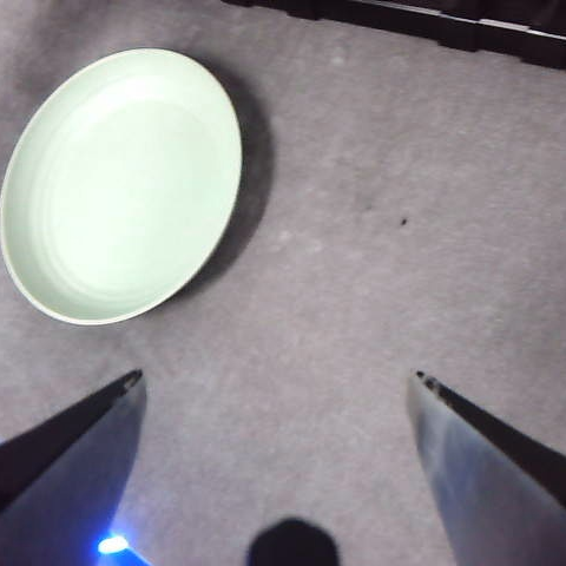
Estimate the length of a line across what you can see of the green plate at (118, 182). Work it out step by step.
Actual size ≈ 19.8 cm
Edges: (52, 316), (190, 58)
Size in the image = sqrt((190 - 52)^2 + (316 - 58)^2) = 293 px
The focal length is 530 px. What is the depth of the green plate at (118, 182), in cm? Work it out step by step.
Distance from the camera = focal length * actual size / size in the image = 530 * 19.8 / 293 = 35.8 cm
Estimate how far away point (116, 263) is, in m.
0.380
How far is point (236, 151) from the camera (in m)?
0.340
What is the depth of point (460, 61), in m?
0.321
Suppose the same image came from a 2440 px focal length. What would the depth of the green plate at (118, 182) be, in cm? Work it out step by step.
Distance from the camera = focal length * actual size / size in the image = 2440 * 19.8 / 293 = 164.9 cm
